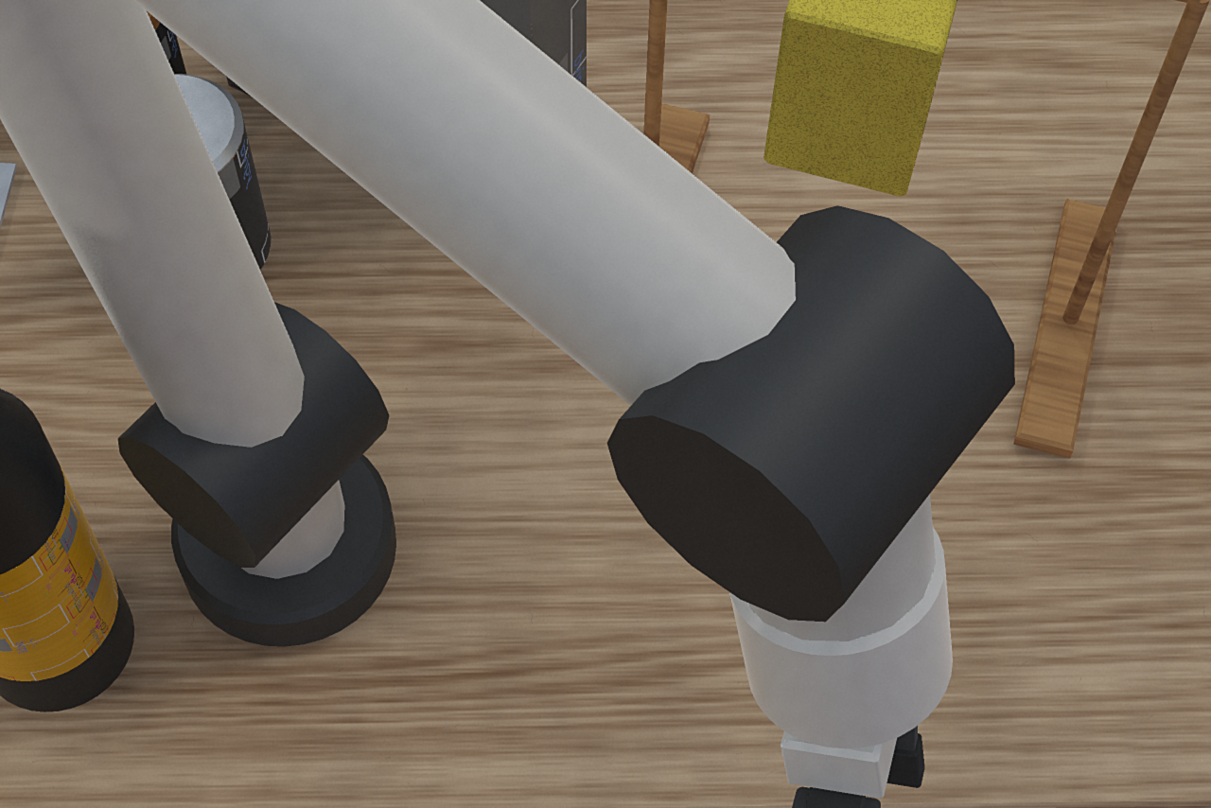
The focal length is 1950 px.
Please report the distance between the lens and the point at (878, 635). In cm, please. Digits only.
60

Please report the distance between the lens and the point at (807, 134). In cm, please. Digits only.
92

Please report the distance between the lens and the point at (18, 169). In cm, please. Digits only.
111

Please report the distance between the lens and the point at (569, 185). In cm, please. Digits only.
54

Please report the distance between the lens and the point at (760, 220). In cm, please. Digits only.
110

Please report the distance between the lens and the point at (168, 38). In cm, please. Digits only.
103

